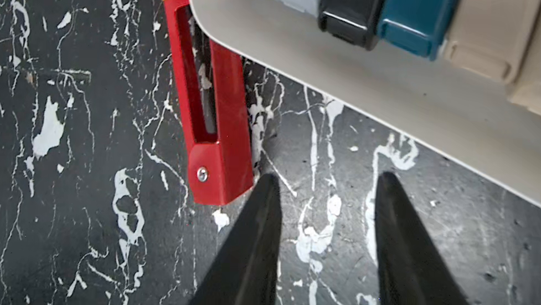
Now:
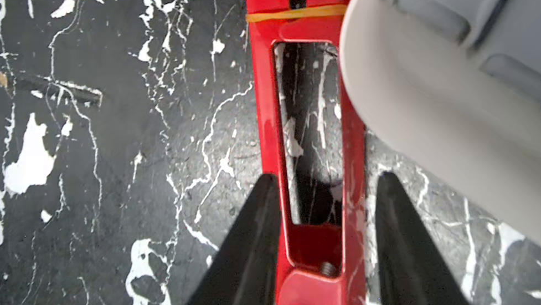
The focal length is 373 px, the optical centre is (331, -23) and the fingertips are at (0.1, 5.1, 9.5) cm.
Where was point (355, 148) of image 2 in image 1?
[225, 64]
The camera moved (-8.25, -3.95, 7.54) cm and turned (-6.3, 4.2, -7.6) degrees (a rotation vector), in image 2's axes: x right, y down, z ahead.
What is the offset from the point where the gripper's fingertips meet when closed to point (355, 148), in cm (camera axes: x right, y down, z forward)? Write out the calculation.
Same point in image 1: (225, 64)
Lens distortion: small
Corrected for the turn = (225, 64) rotated by (6.3, -4.2, 7.6) degrees = (189, 7)
Shift in x = 189 - 355 = -166 px
Pixels from centre = 189 - 331 = -142 px
Depth = (focal length · move right - pixels from centre · move ahead) / shift = (373 · (-8.25) - (-142) · 7.54) / (-166) = (-3077.25 - (-1070.68)) / (-166) = -2006.57 / (-166) = 12.1 cm
Right of the camera ≈ 0.8 cm
Down from the camera ≈ 5.2 cm
Offset = (right, down, depth) - fingertips = (0.8, 5.2, 12.1) - (0.1, 5.1, 9.5) = (0.7, 0.1, 2.6) cm
Between the fingers? no
